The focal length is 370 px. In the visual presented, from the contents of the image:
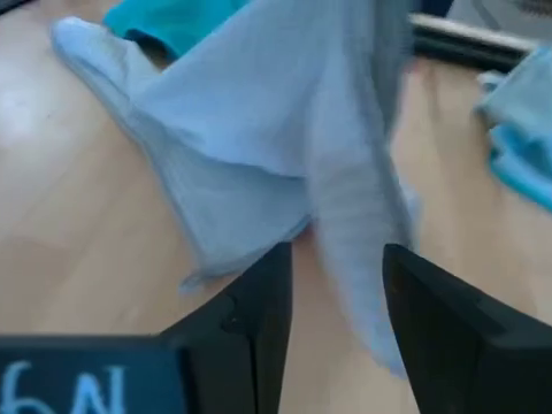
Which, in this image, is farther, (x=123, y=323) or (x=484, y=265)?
(x=484, y=265)

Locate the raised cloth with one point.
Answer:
(321, 161)

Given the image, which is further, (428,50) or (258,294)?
(428,50)

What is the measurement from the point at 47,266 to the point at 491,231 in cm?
30.0

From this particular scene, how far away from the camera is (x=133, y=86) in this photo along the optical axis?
32.3cm

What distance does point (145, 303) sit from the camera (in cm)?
20.5

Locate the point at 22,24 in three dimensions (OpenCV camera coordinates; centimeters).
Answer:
(-27.1, -19.5, 41.1)

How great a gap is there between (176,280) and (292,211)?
0.288 ft

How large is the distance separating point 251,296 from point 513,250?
0.863ft

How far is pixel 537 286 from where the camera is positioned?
245 millimetres

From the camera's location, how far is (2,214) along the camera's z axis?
23.5 cm

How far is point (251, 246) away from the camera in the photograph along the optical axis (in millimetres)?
237

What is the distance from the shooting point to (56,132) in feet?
0.966

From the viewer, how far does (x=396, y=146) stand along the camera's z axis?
341mm

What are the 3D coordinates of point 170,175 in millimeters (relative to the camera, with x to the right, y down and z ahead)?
(-74, -22, 268)

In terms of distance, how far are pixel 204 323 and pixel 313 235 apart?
0.623ft

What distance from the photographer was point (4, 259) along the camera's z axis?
0.700 ft

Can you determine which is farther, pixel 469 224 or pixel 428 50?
pixel 428 50
